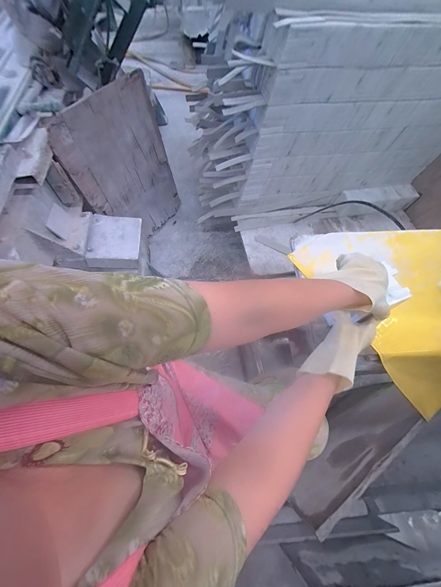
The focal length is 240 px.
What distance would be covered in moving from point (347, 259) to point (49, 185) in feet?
3.722

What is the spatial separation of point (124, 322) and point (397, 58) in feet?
4.243

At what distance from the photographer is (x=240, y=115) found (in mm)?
1072

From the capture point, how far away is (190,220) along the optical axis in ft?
5.465

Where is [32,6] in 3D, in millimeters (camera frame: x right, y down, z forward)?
(-671, -1027, 848)

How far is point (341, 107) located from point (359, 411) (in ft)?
3.889

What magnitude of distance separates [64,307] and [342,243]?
24.42 inches

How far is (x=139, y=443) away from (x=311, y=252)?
53.3 centimetres

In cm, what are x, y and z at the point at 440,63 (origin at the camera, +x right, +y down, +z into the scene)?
(81.3, -85.2, 87.9)

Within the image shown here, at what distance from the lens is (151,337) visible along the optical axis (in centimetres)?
17.5

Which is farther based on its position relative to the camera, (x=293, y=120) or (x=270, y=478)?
(x=293, y=120)

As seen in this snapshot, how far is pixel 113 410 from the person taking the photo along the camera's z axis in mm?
194

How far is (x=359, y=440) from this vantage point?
0.675m

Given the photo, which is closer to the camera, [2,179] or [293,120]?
[2,179]

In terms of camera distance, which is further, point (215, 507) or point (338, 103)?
point (338, 103)

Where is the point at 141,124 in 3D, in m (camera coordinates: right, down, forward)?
(-0.392, -0.847, 1.187)

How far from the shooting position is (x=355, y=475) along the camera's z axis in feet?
1.771

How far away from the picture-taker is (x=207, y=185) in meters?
1.360

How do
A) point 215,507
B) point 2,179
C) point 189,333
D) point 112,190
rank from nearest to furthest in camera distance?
point 189,333 < point 215,507 < point 2,179 < point 112,190

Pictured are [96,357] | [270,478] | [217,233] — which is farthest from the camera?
[217,233]

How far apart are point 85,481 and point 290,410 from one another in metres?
0.244

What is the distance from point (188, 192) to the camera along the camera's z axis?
1738mm

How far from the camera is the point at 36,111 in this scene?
34.70 inches
